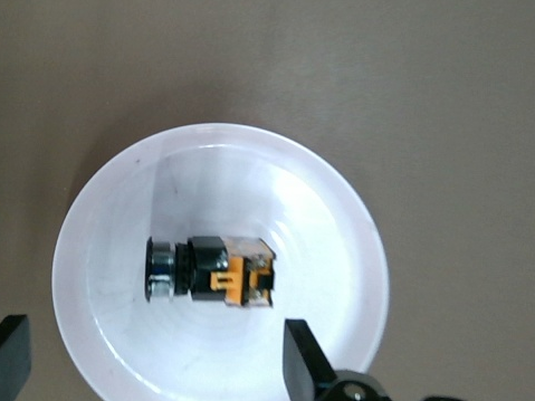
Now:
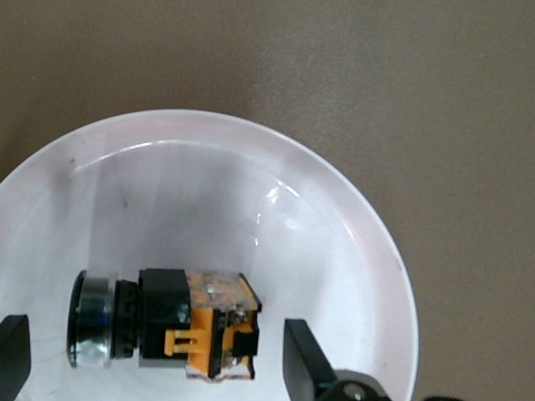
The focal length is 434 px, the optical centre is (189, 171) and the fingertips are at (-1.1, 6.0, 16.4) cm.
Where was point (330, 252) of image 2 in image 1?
[325, 222]
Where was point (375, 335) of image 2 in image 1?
[359, 281]
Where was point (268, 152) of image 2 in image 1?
[278, 151]
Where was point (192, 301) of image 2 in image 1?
[228, 253]
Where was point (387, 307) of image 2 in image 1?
[367, 260]
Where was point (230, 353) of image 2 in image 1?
[255, 289]
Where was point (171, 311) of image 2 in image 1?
[214, 260]
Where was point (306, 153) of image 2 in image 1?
[306, 152]
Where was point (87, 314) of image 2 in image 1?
[158, 265]
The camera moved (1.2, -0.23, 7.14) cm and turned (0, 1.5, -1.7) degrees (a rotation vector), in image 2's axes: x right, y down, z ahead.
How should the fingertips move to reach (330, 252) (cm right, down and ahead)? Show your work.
In image 1: (325, 222)
Lens distortion: small
Without the rotation = (325, 222) rotated by (0, -1.5, 1.7) degrees = (311, 225)
Shift in y = 225 − 252 = -27 px
Pixels from centre = 225 − 171 = 54 px
Depth = (focal length × move down − pixels from centre × move ahead) ÷ shift = (434 × (-0.23) − 54 × 7.14) ÷ (-27) = (-99.82 − 385.56) ÷ (-27) = -485.38 ÷ (-27) = 18.0 cm
Right of the camera = (x − centre x) × depth ÷ focal length = (330 − 189) × 18.0 ÷ 434 = 5.8 cm
Down from the camera = (y − centre y) × depth ÷ focal length = (252 − 171) × 18.0 ÷ 434 = 3.4 cm
From the fingertips = (right, down, depth) − fingertips = (5.8, 3.4, 18.0) − (-1.1, 6.0, 16.4) = (6.9, -2.6, 1.6) cm
Is that point where the fingertips would close? no
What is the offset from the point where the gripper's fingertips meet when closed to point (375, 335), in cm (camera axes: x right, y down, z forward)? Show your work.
In image 1: (359, 281)
Lens distortion: small
Without the rotation = (359, 281) rotated by (0, -1.5, 1.7) degrees = (343, 285)
Shift in y = 285 − 335 = -50 px
Pixels from centre = 285 − 171 = 114 px
Depth = (focal length × move down − pixels from centre × move ahead) ÷ shift = (434 × (-0.23) − 114 × 7.14) ÷ (-50) = (-99.82 − 813.96) ÷ (-50) = -913.78 ÷ (-50) = 18.3 cm
Right of the camera = (x − centre x) × depth ÷ focal length = (375 − 189) × 18.3 ÷ 434 = 7.8 cm
Down from the camera = (y − centre y) × depth ÷ focal length = (335 − 171) × 18.3 ÷ 434 = 6.9 cm
From the fingertips = (right, down, depth) − fingertips = (7.8, 6.9, 18.3) − (-1.1, 6.0, 16.4) = (8.9, 0.9, 1.9) cm
Is that point where the fingertips would close? no
